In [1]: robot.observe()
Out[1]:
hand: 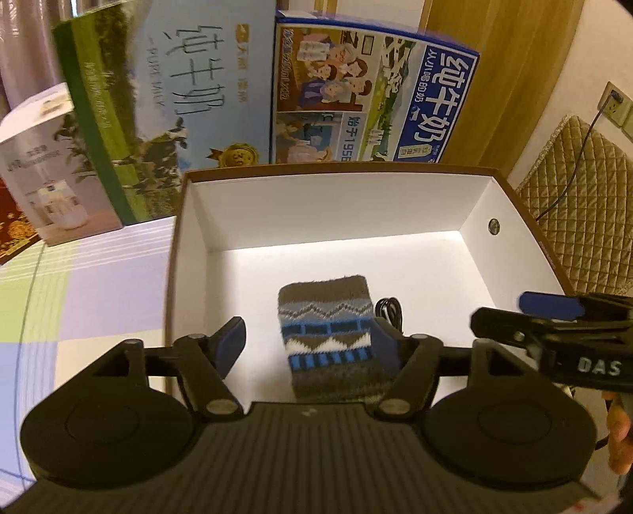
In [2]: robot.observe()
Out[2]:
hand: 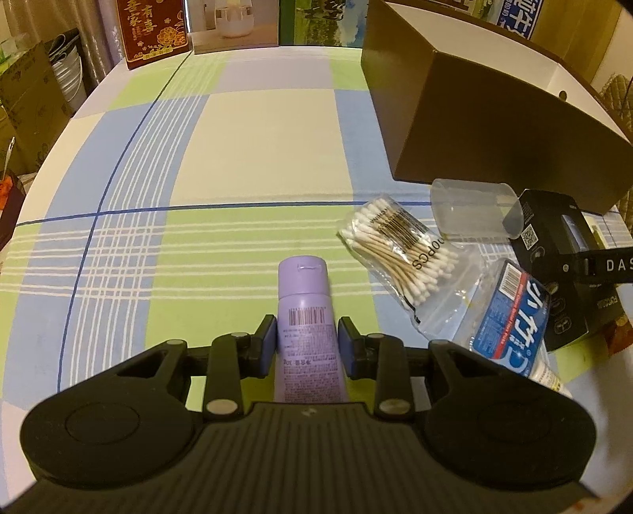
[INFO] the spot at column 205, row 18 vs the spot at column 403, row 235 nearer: spot at column 403, row 235
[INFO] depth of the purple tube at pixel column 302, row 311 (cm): 13.9
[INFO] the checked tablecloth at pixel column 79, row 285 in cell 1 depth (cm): 27.7
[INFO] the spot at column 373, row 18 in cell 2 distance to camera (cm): 26.2
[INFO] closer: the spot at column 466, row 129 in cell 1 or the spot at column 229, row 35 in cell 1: spot at column 229, row 35 in cell 1
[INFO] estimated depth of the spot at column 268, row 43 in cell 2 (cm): 37.1
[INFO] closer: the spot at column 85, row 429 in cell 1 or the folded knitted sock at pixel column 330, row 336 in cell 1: spot at column 85, row 429 in cell 1
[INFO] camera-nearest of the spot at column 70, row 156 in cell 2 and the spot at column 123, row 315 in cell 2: spot at column 123, row 315 in cell 2
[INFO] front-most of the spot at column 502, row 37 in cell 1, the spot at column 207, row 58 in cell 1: spot at column 207, row 58 in cell 1
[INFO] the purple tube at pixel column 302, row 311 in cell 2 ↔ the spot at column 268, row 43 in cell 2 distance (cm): 42.3
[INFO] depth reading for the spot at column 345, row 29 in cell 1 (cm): 25.4
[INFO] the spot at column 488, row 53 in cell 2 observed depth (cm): 16.2
